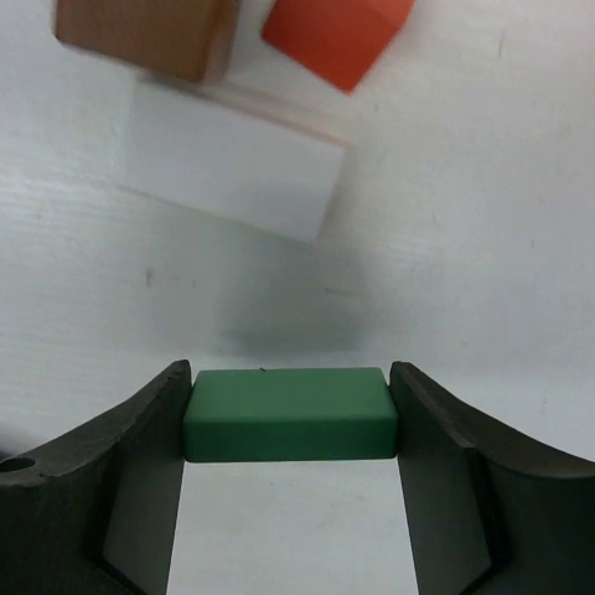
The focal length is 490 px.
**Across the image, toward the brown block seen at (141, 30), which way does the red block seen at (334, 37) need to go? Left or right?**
left

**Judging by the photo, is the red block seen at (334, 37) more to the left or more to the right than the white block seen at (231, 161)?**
right

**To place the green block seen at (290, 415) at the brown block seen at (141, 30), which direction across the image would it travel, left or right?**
left

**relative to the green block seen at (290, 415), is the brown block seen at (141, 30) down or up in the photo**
up

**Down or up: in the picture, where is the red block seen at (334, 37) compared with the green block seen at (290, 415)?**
up

